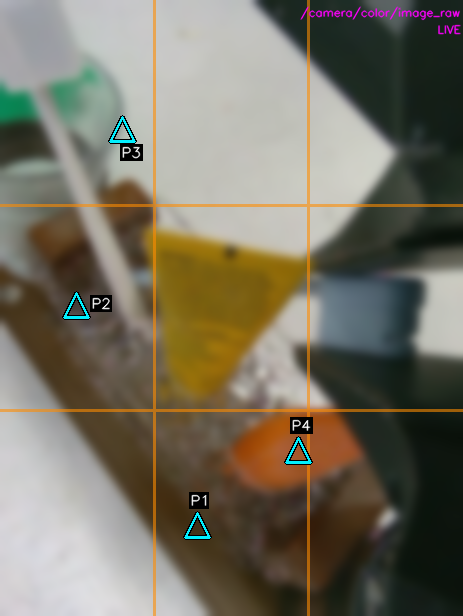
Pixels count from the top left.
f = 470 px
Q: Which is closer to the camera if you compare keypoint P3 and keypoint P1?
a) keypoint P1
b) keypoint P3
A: a
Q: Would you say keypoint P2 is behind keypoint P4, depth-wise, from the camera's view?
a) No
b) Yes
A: b
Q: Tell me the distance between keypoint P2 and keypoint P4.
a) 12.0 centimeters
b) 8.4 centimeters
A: a
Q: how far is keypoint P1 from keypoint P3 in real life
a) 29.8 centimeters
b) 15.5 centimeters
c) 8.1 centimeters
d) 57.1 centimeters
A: a
